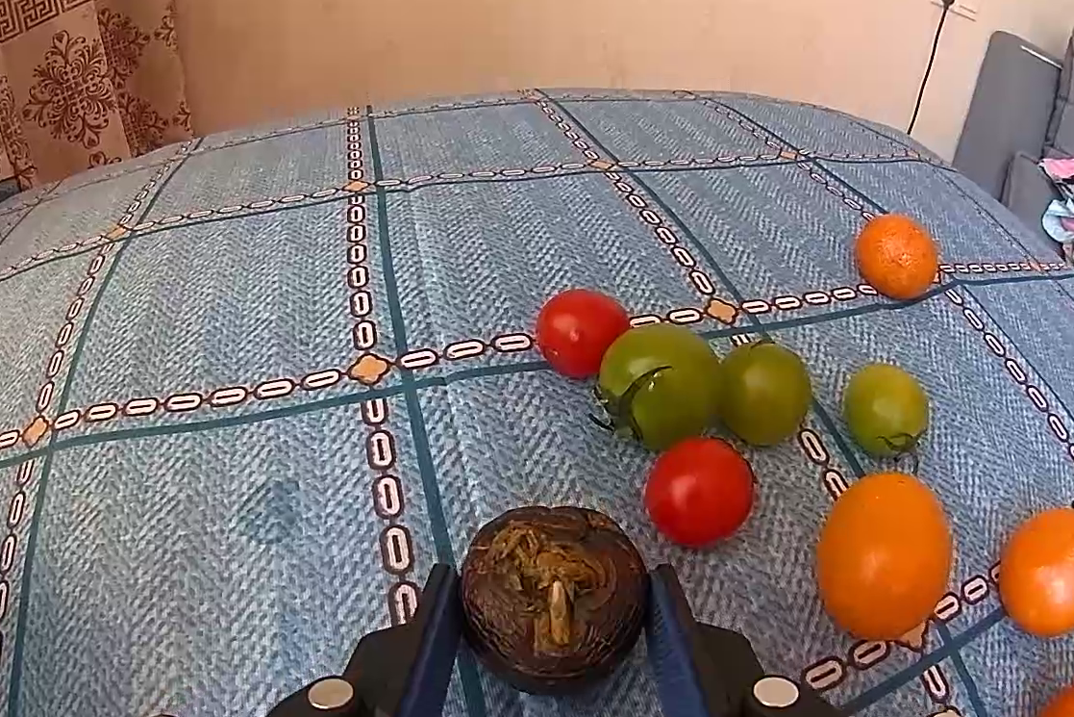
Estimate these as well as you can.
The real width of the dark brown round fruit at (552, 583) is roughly 1.4 in.
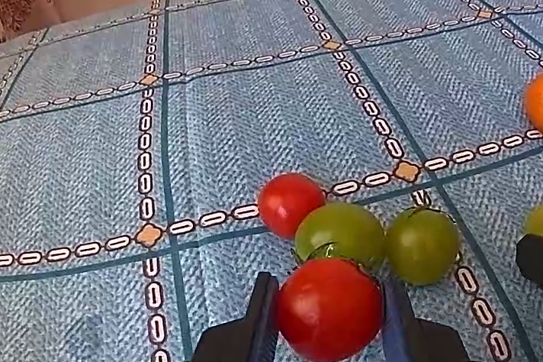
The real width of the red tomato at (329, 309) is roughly 1.0 in.
